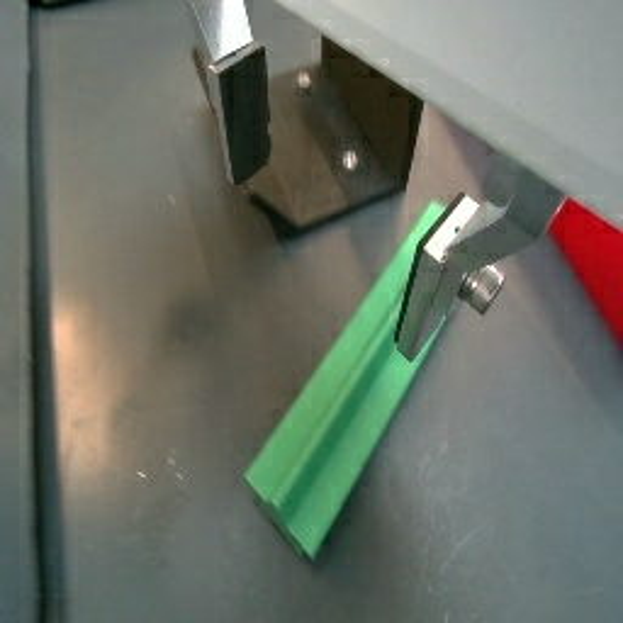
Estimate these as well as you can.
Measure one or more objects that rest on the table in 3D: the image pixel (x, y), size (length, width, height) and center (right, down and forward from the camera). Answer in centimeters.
- green plastic bar: [305, 473]; [14.8, 3.5, 3.3]; [3.3, 1.5, 17.9] cm

